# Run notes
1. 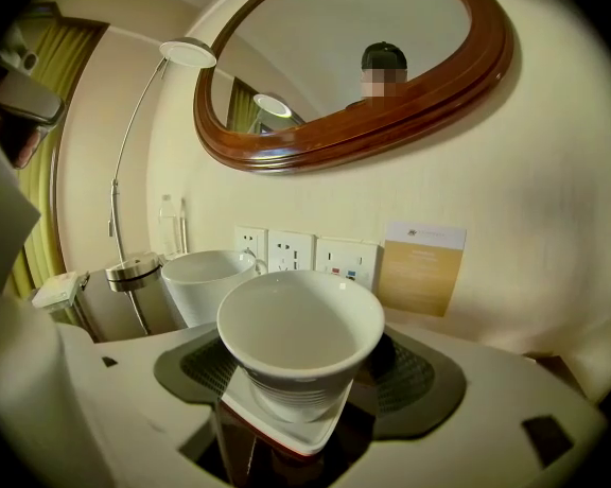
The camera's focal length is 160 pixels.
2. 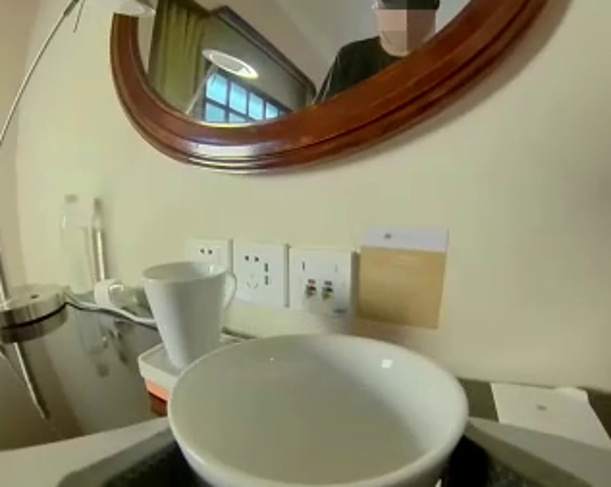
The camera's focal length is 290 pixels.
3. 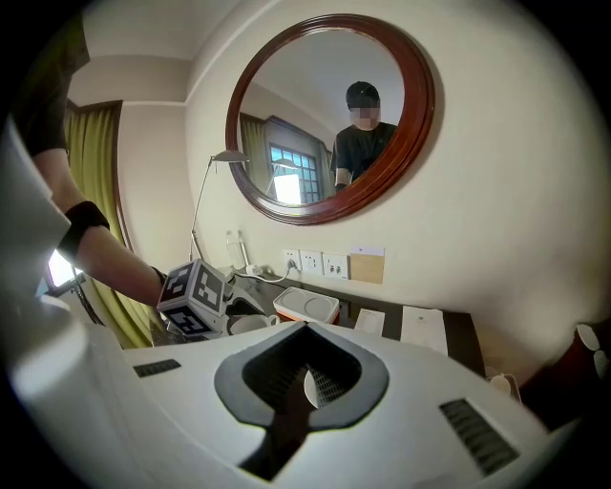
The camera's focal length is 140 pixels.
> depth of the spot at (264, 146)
46.5 cm
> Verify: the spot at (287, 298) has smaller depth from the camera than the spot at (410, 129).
no
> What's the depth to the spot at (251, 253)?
73.9 cm
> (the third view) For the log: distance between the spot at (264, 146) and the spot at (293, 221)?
31.5 cm
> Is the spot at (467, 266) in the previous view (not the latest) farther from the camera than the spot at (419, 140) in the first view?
yes
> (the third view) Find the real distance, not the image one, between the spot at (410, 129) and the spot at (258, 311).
52.1 cm
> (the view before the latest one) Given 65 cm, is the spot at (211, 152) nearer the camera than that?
yes
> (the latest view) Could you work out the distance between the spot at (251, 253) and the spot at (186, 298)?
63.2 cm
